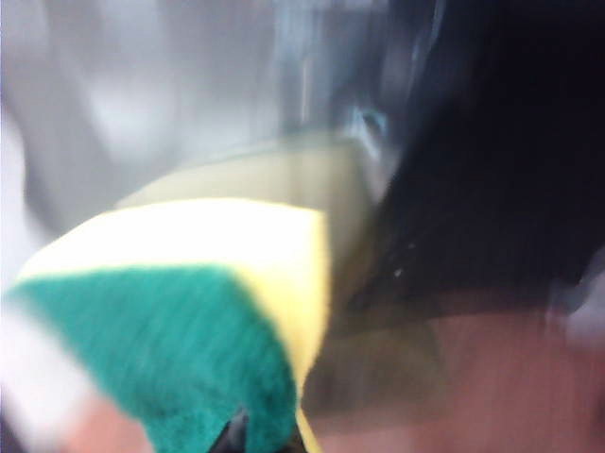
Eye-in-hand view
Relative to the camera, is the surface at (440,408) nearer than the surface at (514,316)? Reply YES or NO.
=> YES
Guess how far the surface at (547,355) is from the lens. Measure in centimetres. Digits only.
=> 59.5
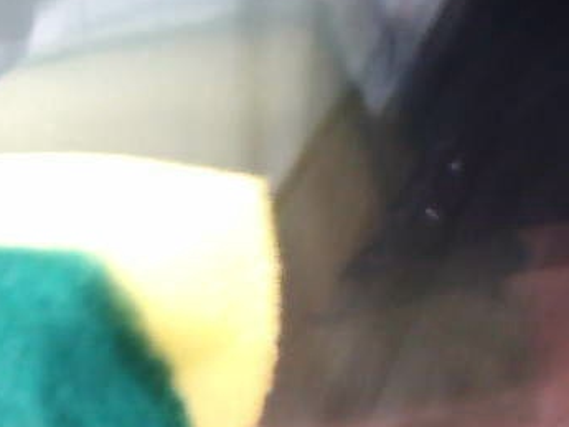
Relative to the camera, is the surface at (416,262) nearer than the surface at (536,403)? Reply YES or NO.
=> NO
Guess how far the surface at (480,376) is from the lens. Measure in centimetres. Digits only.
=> 50.6
